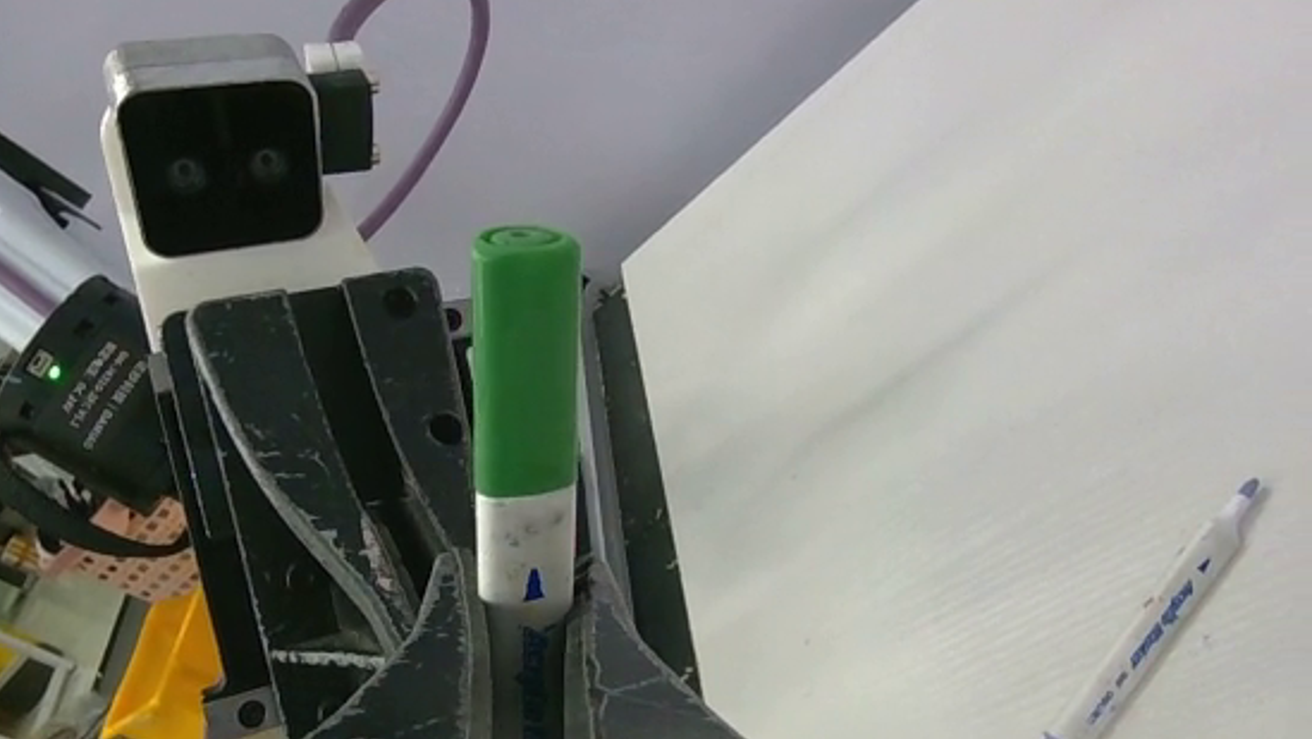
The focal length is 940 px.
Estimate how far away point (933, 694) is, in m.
0.350
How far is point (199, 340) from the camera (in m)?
0.188
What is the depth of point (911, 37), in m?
0.580
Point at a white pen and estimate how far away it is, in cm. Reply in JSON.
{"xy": [1198, 570], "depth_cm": 29.7}
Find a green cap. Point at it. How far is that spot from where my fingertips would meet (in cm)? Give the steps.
Where the fingertips would meet: pixel (535, 570), depth ≈ 14.9 cm
Green cap: pixel (529, 288), depth ≈ 10.0 cm
Ahead = object depth − fingertip depth = 10.0 − 14.9 = -4.9 cm
Right of the fingertips ≈ 0.0 cm
Down from the fingertips ≈ -3.6 cm
Straight-line distance = √(ahead² + right² + down²) = √((-4.9)² + 0.0² + (-3.6)²) = 6.1 cm
